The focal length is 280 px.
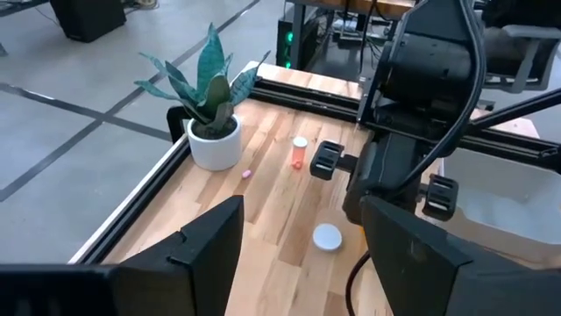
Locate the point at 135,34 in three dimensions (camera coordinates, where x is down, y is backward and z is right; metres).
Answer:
(-1.323, -2.967, -1.550)

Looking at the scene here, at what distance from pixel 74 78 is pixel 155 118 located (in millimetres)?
951

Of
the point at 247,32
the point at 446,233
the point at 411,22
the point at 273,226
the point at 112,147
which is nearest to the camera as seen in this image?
the point at 446,233

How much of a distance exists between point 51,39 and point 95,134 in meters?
1.750

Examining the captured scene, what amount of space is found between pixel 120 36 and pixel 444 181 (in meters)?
3.485

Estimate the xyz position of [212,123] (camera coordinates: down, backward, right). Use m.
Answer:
(-0.062, -0.477, -0.117)

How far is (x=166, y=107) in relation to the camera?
6.872 feet

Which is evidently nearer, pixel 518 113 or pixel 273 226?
pixel 273 226

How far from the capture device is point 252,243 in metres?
0.441

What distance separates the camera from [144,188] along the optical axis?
484 millimetres

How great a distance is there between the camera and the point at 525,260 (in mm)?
440

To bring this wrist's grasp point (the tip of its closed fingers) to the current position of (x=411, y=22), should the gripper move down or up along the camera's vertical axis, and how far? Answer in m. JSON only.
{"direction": "up", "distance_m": 0.127}

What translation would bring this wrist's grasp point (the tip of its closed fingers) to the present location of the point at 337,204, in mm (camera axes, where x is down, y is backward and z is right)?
(59, -395, 87)

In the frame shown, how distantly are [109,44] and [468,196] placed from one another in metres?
3.282

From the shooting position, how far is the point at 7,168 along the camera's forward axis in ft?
5.349

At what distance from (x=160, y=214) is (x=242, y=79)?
10.38 inches

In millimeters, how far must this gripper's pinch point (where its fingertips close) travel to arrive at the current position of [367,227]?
23

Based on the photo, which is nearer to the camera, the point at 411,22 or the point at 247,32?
the point at 411,22

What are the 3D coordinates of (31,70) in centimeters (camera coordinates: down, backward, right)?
(-75.5, -236.8, -211.2)

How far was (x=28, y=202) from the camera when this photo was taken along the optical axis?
147.9cm

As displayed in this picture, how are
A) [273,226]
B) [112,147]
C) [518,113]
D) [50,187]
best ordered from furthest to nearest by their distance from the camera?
[112,147], [50,187], [518,113], [273,226]

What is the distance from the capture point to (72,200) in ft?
4.889

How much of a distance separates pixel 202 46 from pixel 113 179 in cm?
176.2

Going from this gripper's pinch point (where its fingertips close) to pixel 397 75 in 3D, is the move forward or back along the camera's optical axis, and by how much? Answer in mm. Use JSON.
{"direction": "forward", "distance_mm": 114}

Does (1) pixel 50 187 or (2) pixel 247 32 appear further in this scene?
(2) pixel 247 32

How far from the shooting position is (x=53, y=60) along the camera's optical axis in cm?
251.2

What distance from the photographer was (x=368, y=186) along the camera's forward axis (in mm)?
227
